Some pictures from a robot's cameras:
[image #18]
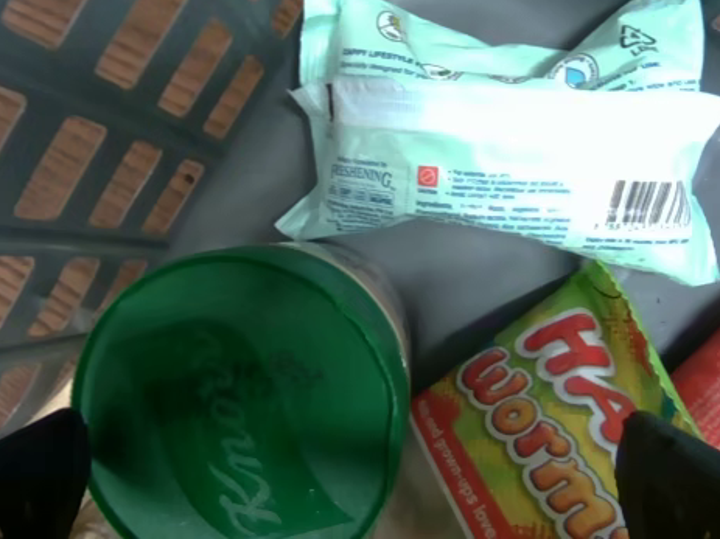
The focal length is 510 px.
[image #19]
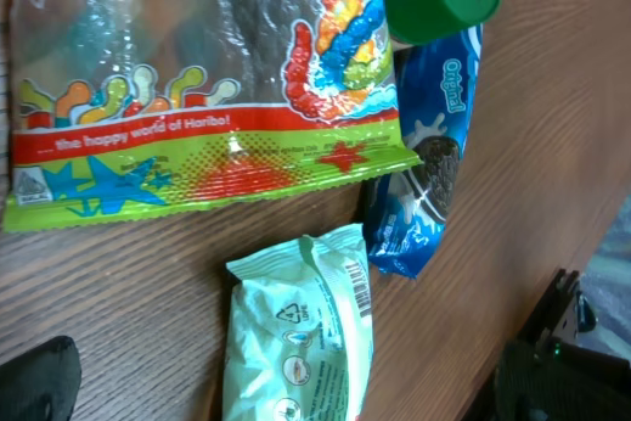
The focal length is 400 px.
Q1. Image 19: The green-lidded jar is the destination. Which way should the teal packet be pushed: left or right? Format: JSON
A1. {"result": "right"}

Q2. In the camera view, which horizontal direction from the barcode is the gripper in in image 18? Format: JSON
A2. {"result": "left"}

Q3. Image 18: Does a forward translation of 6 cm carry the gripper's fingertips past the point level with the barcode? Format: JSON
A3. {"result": true}

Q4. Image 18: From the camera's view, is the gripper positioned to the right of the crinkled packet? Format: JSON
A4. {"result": false}

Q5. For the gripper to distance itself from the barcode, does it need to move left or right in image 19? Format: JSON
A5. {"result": "left"}

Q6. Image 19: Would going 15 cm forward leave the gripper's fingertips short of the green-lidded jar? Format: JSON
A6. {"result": false}

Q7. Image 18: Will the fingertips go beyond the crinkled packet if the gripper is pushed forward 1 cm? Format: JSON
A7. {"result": false}

